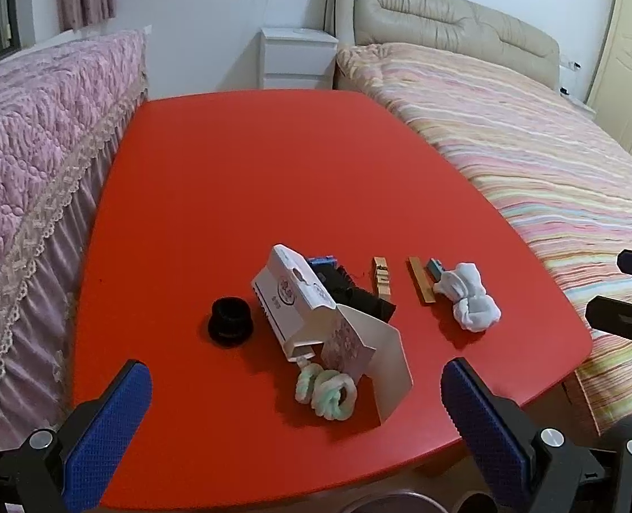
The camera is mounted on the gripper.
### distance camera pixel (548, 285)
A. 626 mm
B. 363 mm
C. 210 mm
B. 363 mm

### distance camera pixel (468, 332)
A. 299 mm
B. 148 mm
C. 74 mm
A. 299 mm

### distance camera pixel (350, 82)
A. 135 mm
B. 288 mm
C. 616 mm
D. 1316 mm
D. 1316 mm

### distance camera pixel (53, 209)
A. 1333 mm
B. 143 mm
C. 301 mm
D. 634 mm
C. 301 mm

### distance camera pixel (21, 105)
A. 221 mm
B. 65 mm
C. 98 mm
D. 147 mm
A. 221 mm

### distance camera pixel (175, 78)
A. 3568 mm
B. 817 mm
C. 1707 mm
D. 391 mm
C. 1707 mm

